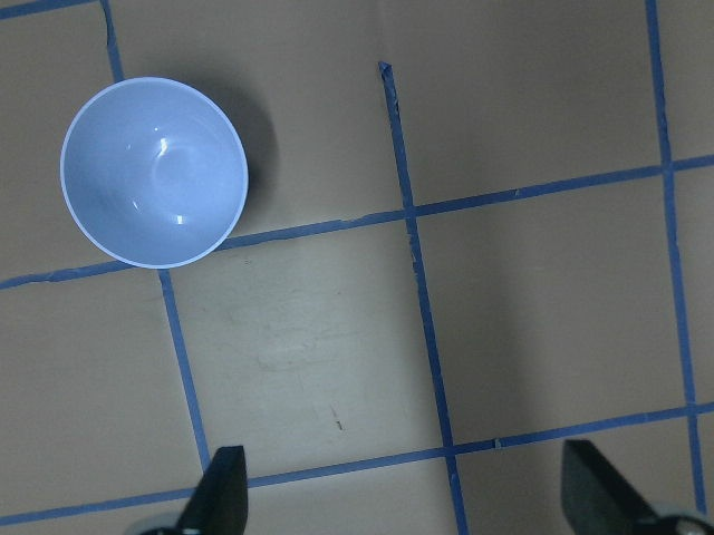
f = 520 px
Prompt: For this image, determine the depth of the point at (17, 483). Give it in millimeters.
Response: 529 millimeters

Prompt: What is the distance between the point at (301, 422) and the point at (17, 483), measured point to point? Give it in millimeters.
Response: 299 millimeters

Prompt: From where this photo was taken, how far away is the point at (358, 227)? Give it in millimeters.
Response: 484 millimeters

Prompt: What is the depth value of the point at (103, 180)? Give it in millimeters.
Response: 448 millimeters

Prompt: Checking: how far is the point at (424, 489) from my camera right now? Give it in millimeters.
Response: 530 millimeters

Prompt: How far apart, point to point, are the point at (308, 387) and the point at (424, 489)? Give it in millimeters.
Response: 160 millimeters

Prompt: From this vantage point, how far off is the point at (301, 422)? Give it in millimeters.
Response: 519 millimeters

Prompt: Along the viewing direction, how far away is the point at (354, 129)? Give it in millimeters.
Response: 469 millimeters

